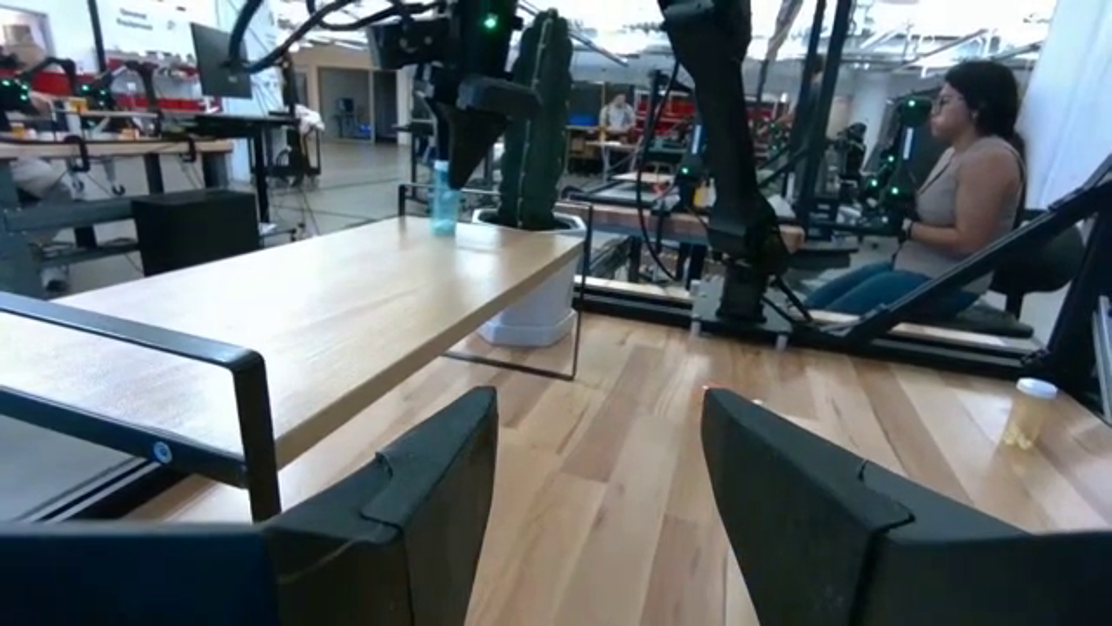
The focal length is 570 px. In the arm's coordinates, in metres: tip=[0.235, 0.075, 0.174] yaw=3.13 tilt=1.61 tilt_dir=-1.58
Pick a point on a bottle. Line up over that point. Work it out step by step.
Bottle: pixel (445, 197)
Going straight down, the gripper lands: below the picture
Gap right in the picture ≈ -0.111 m
Gap up in the picture ≈ 0.402 m
Picture right, in the arm's axes = (cos(yaw), sin(yaw)) = (cos(3.13), sin(3.13)) = (-1.000, 0.012)
Picture up, in the arm's axes = (-sin(yaw), cos(yaw)) = (-0.012, -1.000)
Move = gap right × picture right + gap up × picture up = -0.111 × (-1.000, 0.012) + 0.402 × (-0.012, -1.000) = (0.106, -0.403) m
New position = tip + move = (0.235, 0.075) + (0.106, -0.403) = (0.341, -0.328) m
Length of the move = √(0.106² + (-0.403)²) = 0.417 m
Lined up before moving (within 0.02 m)? 0.417 ≥ 0.02, so no
